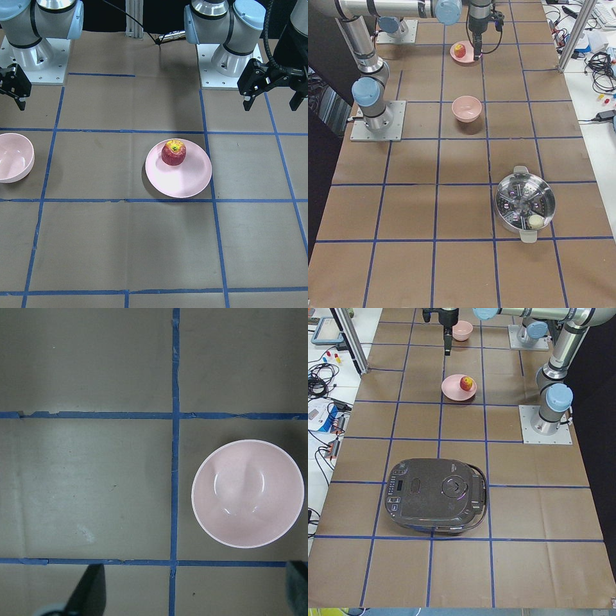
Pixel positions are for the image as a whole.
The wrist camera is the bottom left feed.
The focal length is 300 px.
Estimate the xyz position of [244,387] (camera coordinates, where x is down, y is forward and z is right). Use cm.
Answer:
(-10.9, 42.6, 13.3)

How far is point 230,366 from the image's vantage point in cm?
42.1

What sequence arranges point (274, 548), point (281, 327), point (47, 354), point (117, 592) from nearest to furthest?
point (281, 327)
point (47, 354)
point (274, 548)
point (117, 592)

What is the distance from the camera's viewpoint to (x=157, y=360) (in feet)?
1.402

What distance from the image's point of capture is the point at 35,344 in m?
0.437

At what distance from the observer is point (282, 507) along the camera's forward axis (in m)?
0.417

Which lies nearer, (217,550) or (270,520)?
(270,520)

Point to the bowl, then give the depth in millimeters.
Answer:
(248,494), 450 millimeters

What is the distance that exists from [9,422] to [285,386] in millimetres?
415

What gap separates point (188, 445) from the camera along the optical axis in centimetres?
44.9

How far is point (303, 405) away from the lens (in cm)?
42.4

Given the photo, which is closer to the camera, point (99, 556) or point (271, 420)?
point (271, 420)

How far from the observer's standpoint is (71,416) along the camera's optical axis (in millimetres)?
452

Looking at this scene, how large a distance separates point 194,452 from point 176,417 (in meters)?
0.061

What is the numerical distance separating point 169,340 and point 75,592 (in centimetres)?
37.8

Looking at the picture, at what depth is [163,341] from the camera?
0.422m

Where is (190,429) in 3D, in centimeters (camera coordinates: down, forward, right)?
(-5.0, 44.4, 5.5)

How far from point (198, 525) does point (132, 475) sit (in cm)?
13.3
